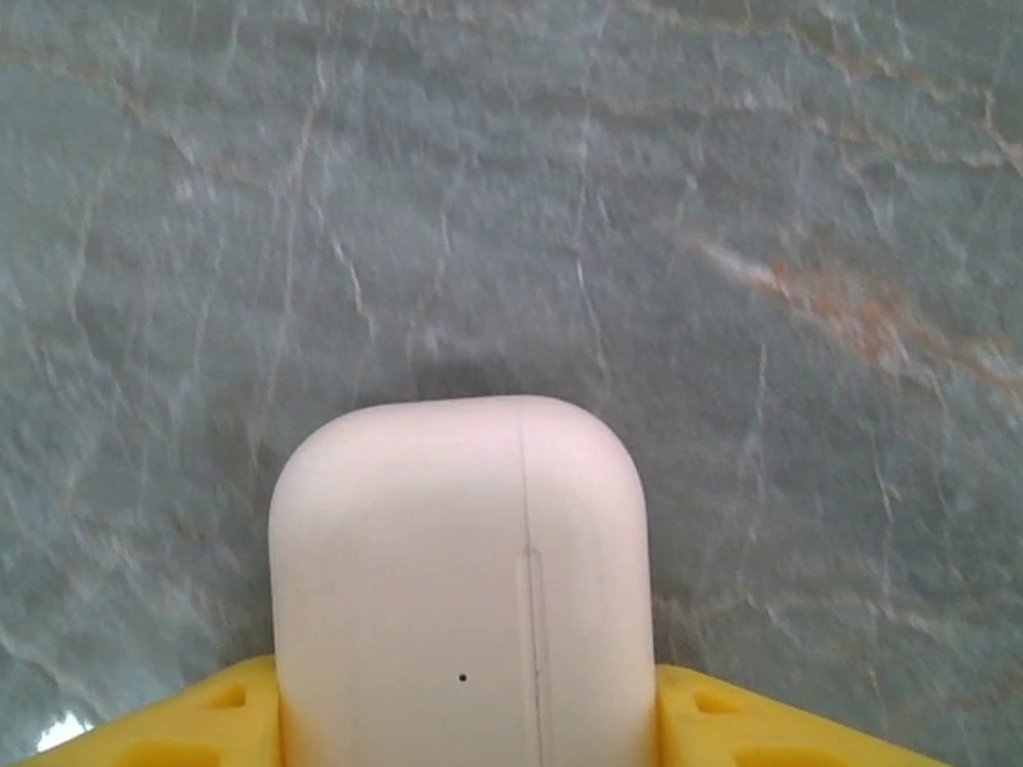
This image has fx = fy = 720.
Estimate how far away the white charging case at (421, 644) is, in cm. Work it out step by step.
Real size ≈ 4.1 cm
Endpoints: (276, 653), (651, 632)
Size in the image = √((651 - 276)² + (653 - 632)²) = 376 px
Distance = focal length × real size / size in the image = 720 × 4.1 / 376 = 7.9 cm
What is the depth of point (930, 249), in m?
0.100
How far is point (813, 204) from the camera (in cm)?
10.0
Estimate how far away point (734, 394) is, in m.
0.099
